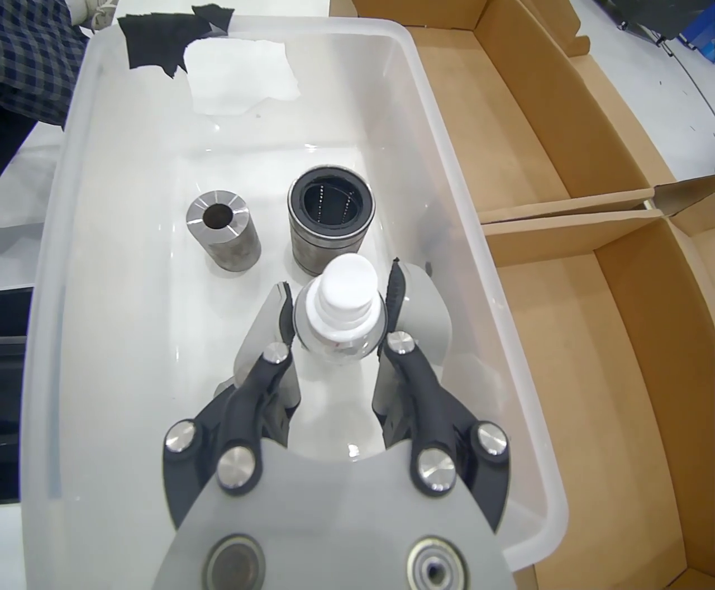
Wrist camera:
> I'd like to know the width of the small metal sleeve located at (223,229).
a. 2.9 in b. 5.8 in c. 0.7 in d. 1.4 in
d. 1.4 in
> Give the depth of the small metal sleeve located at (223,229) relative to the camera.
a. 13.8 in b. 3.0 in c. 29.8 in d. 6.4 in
d. 6.4 in
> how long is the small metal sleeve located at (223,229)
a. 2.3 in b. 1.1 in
a. 2.3 in
